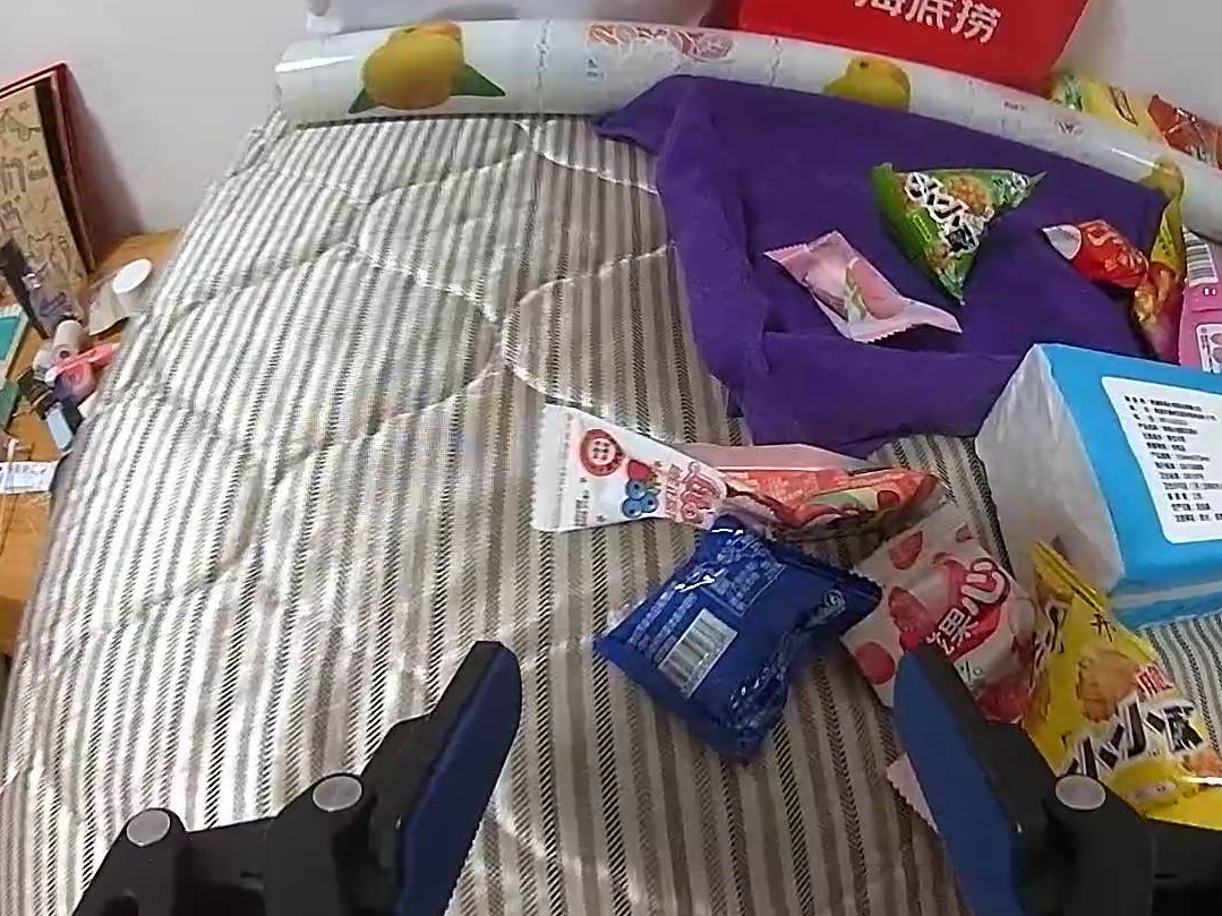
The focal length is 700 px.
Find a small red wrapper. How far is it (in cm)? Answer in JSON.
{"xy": [1093, 249], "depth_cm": 33.8}
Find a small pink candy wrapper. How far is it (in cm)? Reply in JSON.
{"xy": [861, 300], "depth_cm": 24.2}
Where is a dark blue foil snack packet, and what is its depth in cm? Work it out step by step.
Position in the image: (721, 642)
Edge pixels: (667, 707), (795, 549)
Apparent size = sqrt((795 - 667)**2 + (707 - 549)**2) = 203 px
True size ~ 5.6 cm
Distance from the camera = focal length * true size / apparent size = 700 * 5.6 / 203 = 19.3 cm
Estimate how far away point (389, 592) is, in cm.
18.7
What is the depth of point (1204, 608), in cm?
21.8
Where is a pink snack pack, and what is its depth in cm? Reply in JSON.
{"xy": [1213, 341], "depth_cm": 25.9}
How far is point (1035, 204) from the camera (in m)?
0.372
